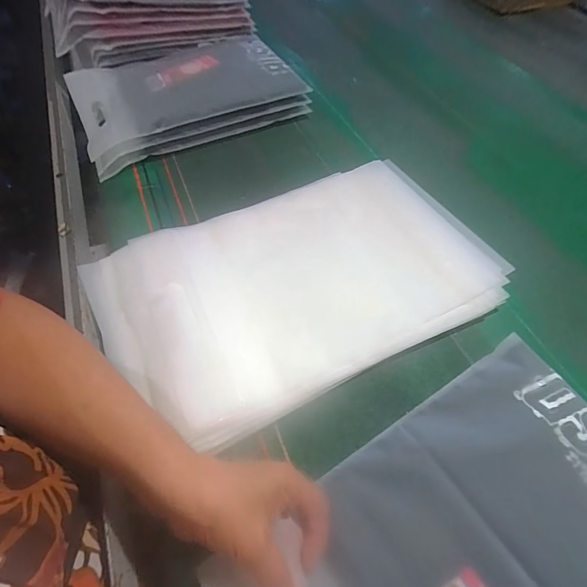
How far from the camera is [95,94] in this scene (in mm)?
610

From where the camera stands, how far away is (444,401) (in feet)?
1.119

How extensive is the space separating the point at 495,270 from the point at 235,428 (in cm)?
35.1

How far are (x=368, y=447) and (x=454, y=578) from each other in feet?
0.343

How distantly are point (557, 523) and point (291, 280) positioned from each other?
31.9 centimetres

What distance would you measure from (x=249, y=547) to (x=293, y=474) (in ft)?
0.184

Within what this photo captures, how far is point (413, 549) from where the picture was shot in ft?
0.885

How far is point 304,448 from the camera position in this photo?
32.6 centimetres

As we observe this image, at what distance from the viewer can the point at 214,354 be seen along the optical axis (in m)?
0.353

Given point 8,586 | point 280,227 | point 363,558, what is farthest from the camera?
point 280,227

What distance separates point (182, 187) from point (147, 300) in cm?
21.5

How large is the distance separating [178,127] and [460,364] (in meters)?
0.516

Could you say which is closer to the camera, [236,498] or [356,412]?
[236,498]

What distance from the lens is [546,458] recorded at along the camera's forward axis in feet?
0.996

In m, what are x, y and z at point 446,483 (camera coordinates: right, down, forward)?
(0.128, 0.159, 0.295)

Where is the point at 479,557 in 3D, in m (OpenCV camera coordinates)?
(0.141, 0.200, 0.267)

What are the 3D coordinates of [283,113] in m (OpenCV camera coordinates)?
(-0.018, -0.321, 0.630)

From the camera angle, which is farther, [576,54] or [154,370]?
[576,54]

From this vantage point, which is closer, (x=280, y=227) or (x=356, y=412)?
(x=356, y=412)

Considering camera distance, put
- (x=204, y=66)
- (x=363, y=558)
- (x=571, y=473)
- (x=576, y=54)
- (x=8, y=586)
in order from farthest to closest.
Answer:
(x=576, y=54)
(x=204, y=66)
(x=571, y=473)
(x=363, y=558)
(x=8, y=586)

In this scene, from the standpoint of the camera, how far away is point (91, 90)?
0.611m

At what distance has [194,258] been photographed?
1.385 ft

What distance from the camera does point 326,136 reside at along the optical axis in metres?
0.641
